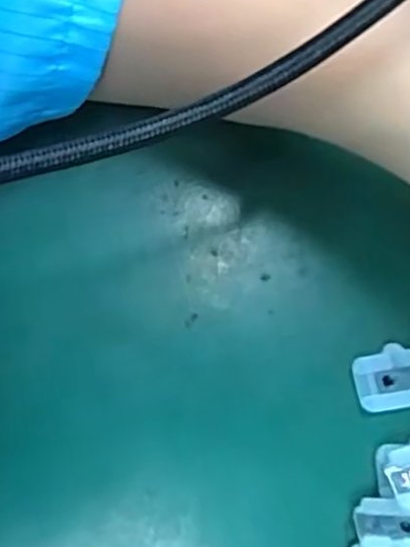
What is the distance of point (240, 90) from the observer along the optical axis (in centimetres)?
13.9

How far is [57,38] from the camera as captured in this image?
173mm

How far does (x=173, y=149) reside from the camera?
228 mm

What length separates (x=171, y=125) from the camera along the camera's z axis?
14.0cm

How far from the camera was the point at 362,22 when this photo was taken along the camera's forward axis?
13.5cm

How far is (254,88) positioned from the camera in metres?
0.139

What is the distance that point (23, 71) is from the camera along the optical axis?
177mm

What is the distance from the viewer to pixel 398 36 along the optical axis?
6.30 inches

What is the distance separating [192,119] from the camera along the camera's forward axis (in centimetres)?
14.1
